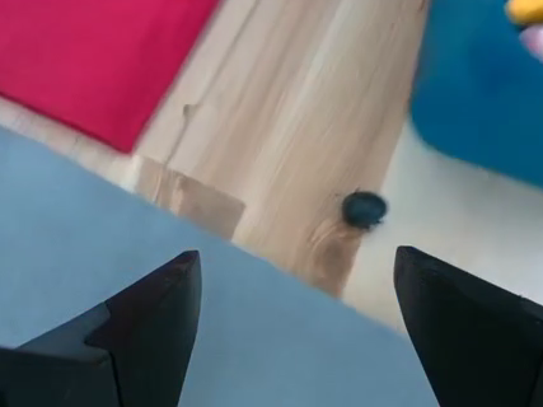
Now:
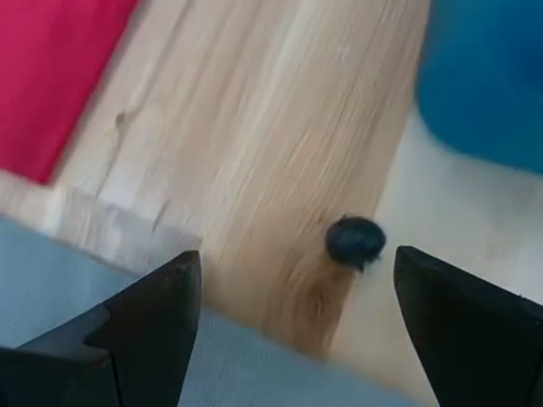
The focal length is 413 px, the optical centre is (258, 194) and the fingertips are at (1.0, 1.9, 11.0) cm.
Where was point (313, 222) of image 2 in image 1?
[332, 195]
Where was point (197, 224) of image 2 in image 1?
[242, 192]
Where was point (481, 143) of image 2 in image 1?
[458, 143]
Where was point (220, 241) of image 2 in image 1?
[260, 206]
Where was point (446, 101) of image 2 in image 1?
[434, 111]
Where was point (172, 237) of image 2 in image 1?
[222, 200]
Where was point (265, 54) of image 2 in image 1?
[297, 71]
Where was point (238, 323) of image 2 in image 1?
[275, 268]
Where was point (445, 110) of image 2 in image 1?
[432, 117]
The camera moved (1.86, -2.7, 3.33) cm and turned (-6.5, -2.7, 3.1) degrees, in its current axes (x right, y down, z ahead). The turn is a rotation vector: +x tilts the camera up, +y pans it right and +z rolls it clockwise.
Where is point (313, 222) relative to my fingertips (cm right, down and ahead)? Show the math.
Match in image 1: (332, 195)
Lens distortion: small
Without the rotation = (332, 195) rotated by (6.5, 2.7, -3.1) degrees = (352, 143)
Parallax in y = 143 - 222 = -79 px
Pixels from centre = 143 - 194 = -51 px
Depth = (focal length * move down - pixels from centre * move ahead) / parallax = (413 * (-2.7) - (-51) * 3.33) / (-79) = (-1115.1 - (-169.83)) / (-79) = -945.27 / (-79) = 12.0 cm
Right of the camera = (x - centre x) * depth / focal length = (313 - 258) * 12.0 / 413 = 1.6 cm
Down from the camera = (y - centre y) * depth / focal length = (222 - 194) * 12.0 / 413 = 0.8 cm
Offset = (right, down, depth) - fingertips = (1.6, 0.8, 12.0) - (1.0, 1.9, 11.0) = (0.6, -1.1, 1.0) cm
If I closed now, would that point be between the fingertips? maybe
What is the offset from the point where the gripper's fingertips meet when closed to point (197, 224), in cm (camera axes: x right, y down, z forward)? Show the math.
Match in image 1: (242, 192)
Lens distortion: small
Without the rotation = (242, 192) rotated by (6.5, 2.7, -3.1) degrees = (260, 145)
Parallax in y = 145 - 224 = -79 px
Pixels from centre = 145 - 194 = -49 px
Depth = (focal length * move down - pixels from centre * move ahead) / parallax = (413 * (-2.7) - (-49) * 3.33) / (-79) = (-1115.1 - (-163.17)) / (-79) = -951.93 / (-79) = 12.0 cm
Right of the camera = (x - centre x) * depth / focal length = (197 - 258) * 12.0 / 413 = -1.8 cm
Down from the camera = (y - centre y) * depth / focal length = (224 - 194) * 12.0 / 413 = 0.9 cm
Offset = (right, down, depth) - fingertips = (-1.8, 0.9, 12.0) - (1.0, 1.9, 11.0) = (-2.8, -1.0, 1.0) cm
If I closed now, would that point be between the fingertips? maybe
